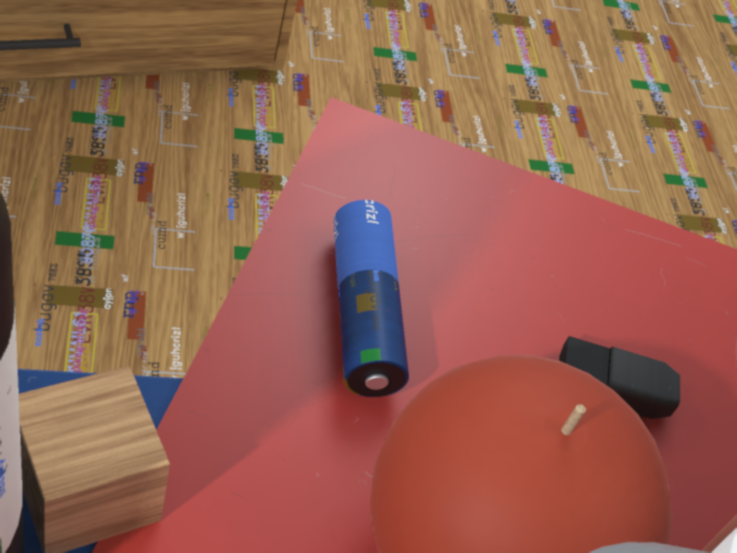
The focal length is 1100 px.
**The battery at (x=369, y=300) is further than the block at (x=90, y=460) by how much? In cm, please. Roughly is fine. Write numbers in words.**
Seven centimetres

**i need the depth for the plug at (x=627, y=376)
In cm, please. Roughly is fine. Write numbers in words.**
Thirty-seven centimetres

**Distance of the spot at (x=614, y=445) from the lens? In cm, please. Roughly is fine. Write numbers in words.**
Twenty-eight centimetres

**What distance separates the spot at (x=395, y=166) from the camera? In cm, please. Roughly is fine. Write numbers in words.**
Forty-three centimetres

